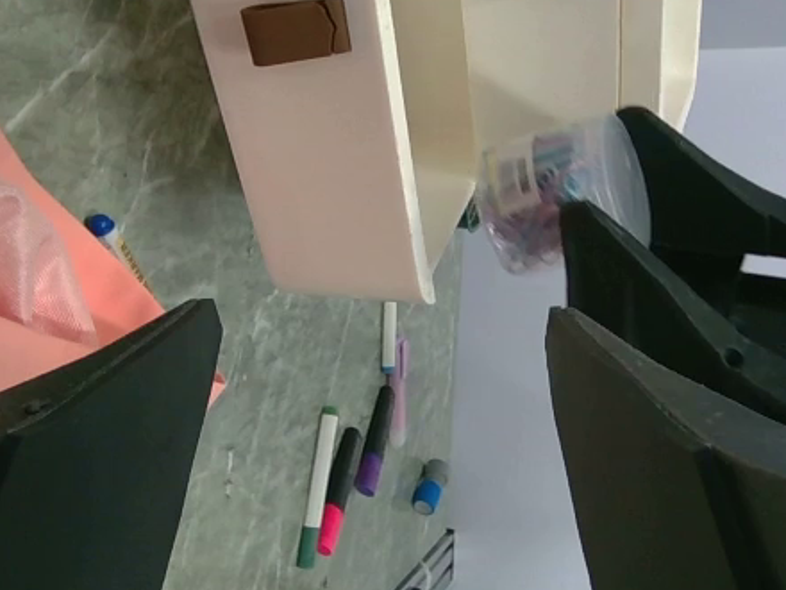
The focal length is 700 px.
end effector lateral offset to the drawer handle near (286, 33) ... Left by 40 mm.
gripper approach distance the drawer handle near (286, 33) ... 134 mm.
